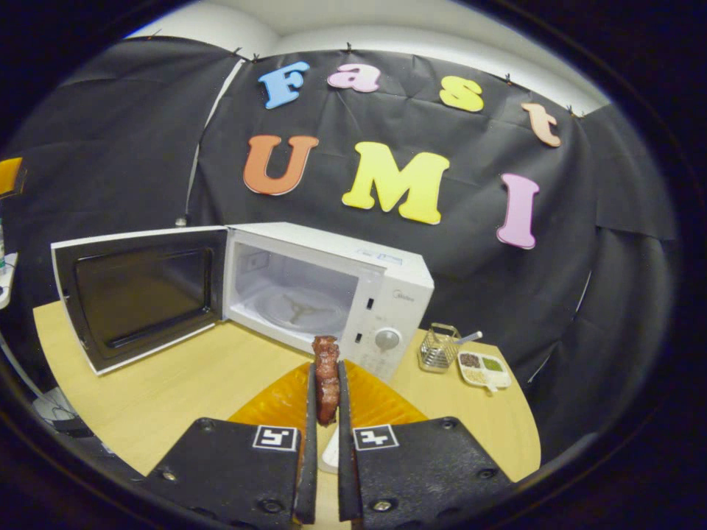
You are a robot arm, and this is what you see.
How far does the camera sit from the food located at [326, 375]?
A) 7cm
B) 12cm
C) 5cm
B
What's the length of the vector from the table located at [161, 397] to the surface at [153, 360]?
A) 6cm
B) 11cm
C) 3cm
B
Is the microwave door located at [139, 299] less than 60cm from the camera?
A) No
B) Yes
B
how far behind the surface at [412, 269], depth-wise, is the surface at [444, 294]?
A) 78cm
B) 54cm
C) 38cm
C
